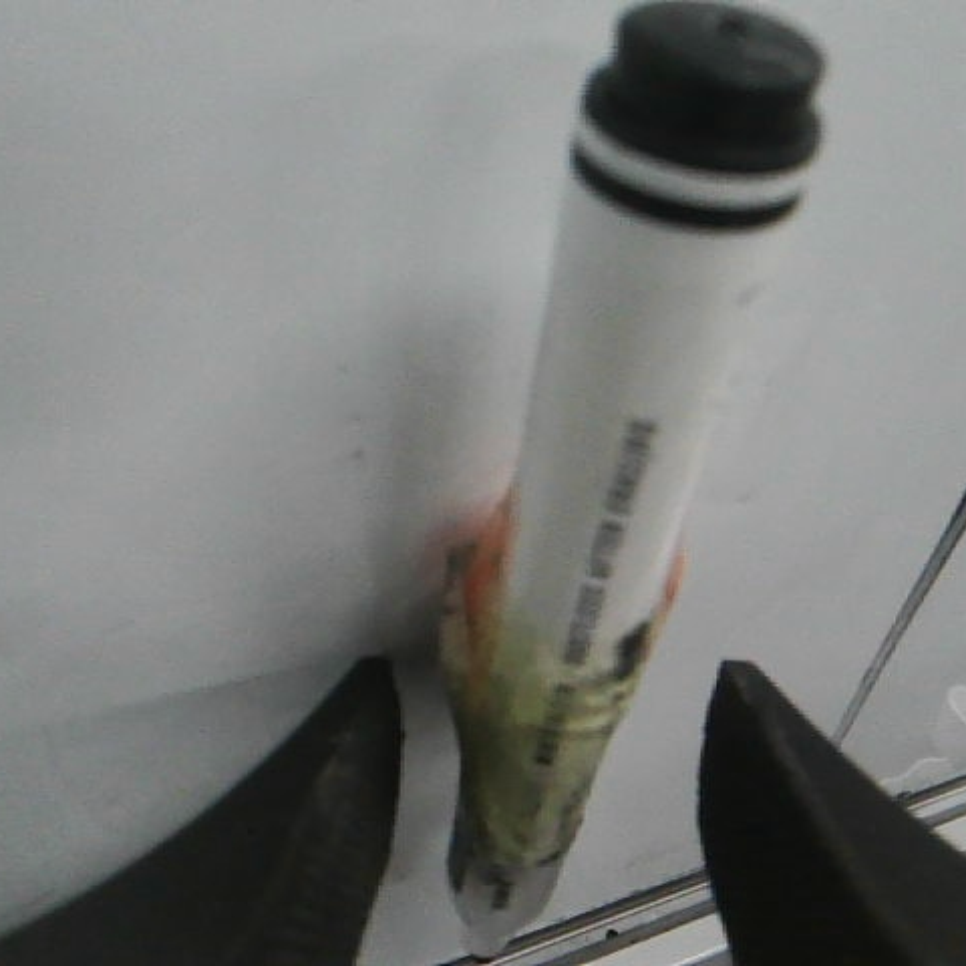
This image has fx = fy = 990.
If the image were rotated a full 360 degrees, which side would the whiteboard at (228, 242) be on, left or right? Left.
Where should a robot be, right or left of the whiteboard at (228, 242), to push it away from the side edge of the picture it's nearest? Left.
